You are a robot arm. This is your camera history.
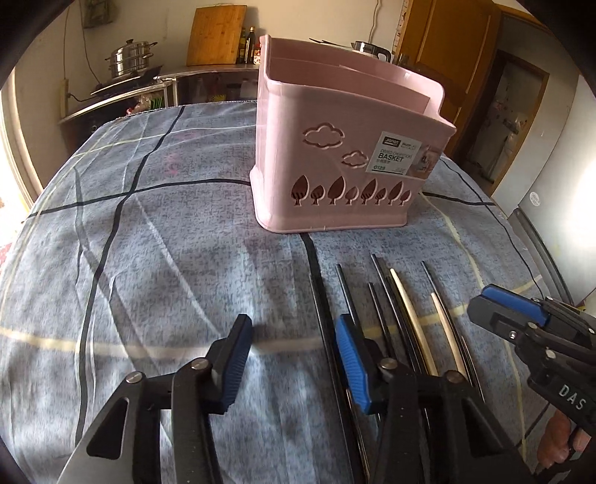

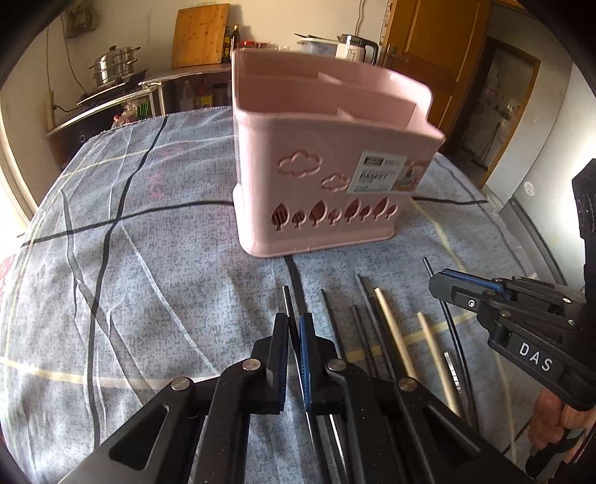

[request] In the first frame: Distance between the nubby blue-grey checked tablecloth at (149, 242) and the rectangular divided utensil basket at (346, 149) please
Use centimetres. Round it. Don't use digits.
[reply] fifteen centimetres
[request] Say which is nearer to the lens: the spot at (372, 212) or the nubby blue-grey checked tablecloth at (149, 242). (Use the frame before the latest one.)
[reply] the nubby blue-grey checked tablecloth at (149, 242)
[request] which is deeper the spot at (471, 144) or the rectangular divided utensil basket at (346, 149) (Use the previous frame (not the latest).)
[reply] the spot at (471, 144)
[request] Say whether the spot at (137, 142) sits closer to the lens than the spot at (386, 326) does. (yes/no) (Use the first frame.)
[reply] no
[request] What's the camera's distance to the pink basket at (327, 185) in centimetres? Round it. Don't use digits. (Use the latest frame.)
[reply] fourteen centimetres
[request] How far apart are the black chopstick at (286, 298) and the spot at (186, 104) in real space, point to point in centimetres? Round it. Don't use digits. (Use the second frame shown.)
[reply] one hundred forty-two centimetres
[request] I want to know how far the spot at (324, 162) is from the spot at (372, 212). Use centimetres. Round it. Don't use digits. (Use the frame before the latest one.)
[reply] seven centimetres
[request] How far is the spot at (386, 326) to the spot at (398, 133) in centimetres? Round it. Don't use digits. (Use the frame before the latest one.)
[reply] thirteen centimetres
